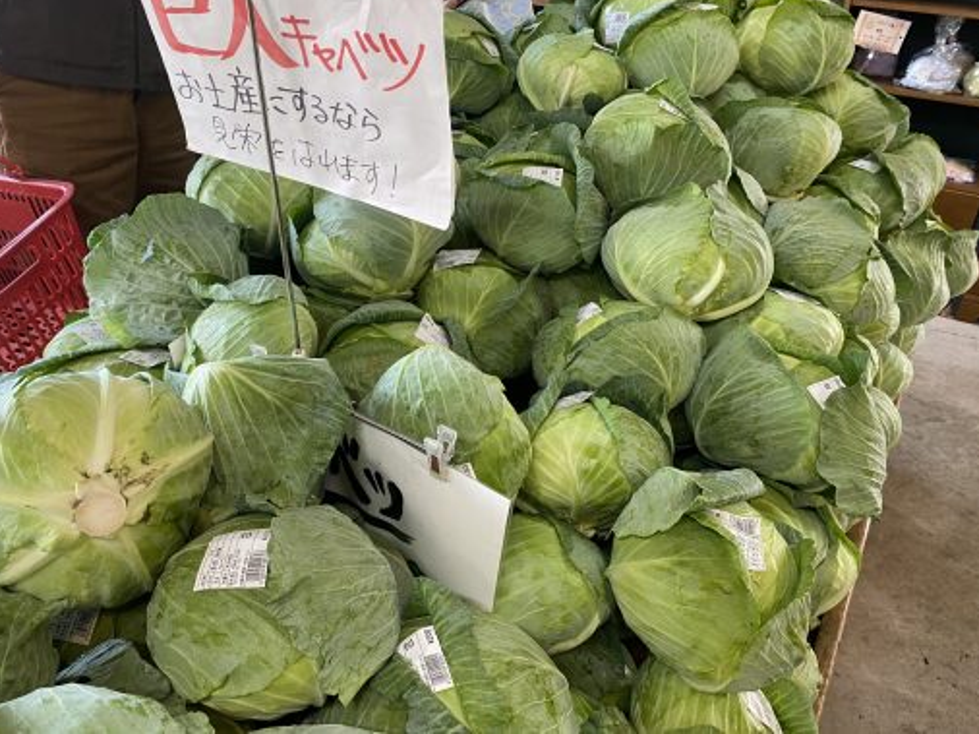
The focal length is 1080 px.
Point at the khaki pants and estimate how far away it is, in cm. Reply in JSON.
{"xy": [82, 138], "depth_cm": 187.8}
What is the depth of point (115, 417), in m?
0.912
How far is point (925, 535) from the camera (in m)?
2.353
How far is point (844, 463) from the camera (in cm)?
119.0
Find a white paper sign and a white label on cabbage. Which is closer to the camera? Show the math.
White paper sign: pixel (422, 510), depth ≈ 105.5 cm
White label on cabbage: pixel (235, 562), depth ≈ 93.3 cm
Comparison: 93.3 < 105.5
Closer to the camera: white label on cabbage
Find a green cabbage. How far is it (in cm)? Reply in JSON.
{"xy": [72, 483], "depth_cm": 88.8}
